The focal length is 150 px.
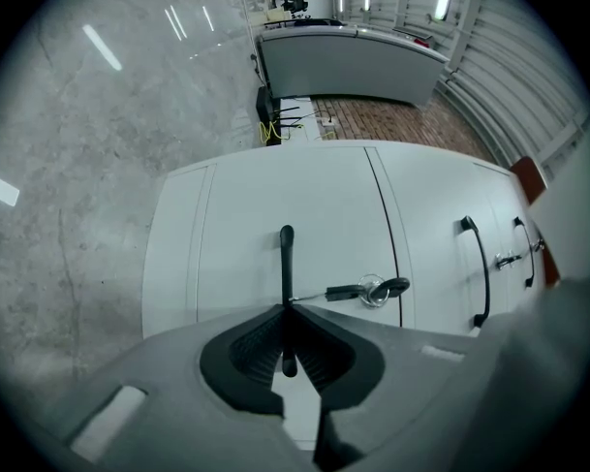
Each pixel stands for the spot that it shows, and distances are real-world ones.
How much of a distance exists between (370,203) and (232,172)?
147 mm

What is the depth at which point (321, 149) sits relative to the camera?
0.15m

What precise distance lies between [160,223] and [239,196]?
11.4 centimetres

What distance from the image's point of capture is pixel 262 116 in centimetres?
65.3

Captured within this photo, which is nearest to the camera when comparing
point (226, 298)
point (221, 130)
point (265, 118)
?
point (226, 298)

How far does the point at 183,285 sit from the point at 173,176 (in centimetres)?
15.3

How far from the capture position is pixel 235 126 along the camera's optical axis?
392 millimetres

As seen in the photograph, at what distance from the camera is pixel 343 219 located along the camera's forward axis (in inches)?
4.83

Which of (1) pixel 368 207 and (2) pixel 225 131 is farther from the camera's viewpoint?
(2) pixel 225 131

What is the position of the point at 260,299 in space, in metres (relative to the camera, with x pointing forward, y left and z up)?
(0.116, 0.029, -0.054)

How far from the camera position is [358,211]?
0.12 meters

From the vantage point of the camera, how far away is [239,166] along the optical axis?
150 mm

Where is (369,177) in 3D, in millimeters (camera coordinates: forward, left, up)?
(132, -75, 58)

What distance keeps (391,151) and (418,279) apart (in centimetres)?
14.0

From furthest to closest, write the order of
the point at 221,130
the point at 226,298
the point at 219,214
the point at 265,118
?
the point at 265,118 > the point at 221,130 > the point at 219,214 > the point at 226,298

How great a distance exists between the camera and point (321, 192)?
0.13 meters

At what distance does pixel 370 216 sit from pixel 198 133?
336 mm

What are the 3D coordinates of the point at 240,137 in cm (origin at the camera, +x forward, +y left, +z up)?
(43.7, 18.9, 34.9)

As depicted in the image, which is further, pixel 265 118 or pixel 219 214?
pixel 265 118

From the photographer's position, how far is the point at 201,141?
23.4cm

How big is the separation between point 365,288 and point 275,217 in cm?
10.1

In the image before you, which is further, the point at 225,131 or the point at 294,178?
the point at 225,131

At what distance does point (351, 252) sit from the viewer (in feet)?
0.38
